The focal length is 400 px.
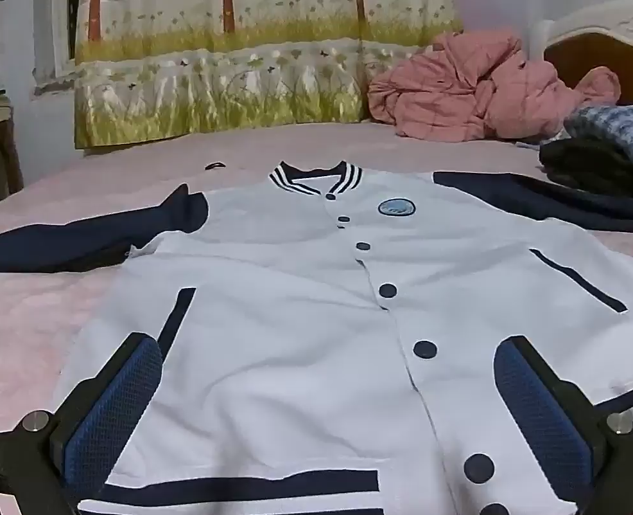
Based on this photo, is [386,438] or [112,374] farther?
[386,438]

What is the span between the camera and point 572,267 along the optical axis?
1.250 feet

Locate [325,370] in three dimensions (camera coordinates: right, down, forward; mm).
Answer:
(6, 79, 267)

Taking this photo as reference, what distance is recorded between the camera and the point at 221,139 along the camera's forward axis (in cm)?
124.4

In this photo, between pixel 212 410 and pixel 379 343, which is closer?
pixel 212 410

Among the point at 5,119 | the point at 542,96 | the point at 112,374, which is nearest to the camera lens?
the point at 112,374

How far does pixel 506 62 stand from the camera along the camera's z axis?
41.50 inches

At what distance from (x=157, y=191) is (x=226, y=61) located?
0.823 m

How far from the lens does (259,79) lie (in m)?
1.367

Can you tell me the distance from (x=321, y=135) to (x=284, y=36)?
0.455 m

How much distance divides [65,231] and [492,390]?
0.634 m

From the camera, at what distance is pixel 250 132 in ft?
4.309

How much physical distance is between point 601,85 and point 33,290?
4.980 ft

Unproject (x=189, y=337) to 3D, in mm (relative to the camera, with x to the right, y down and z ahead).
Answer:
(-110, 71, 324)

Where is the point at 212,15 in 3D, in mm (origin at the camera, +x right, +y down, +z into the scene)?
(-400, -904, 1250)

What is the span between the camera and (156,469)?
0.188 metres

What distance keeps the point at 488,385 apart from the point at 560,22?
1.730 m

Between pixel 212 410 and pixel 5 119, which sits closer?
pixel 212 410

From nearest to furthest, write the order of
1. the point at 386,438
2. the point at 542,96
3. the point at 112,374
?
the point at 112,374
the point at 386,438
the point at 542,96

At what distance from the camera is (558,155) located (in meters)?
0.706

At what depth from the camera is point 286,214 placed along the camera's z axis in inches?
24.11

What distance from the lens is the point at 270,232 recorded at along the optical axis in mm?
547

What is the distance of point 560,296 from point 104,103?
1.470 metres
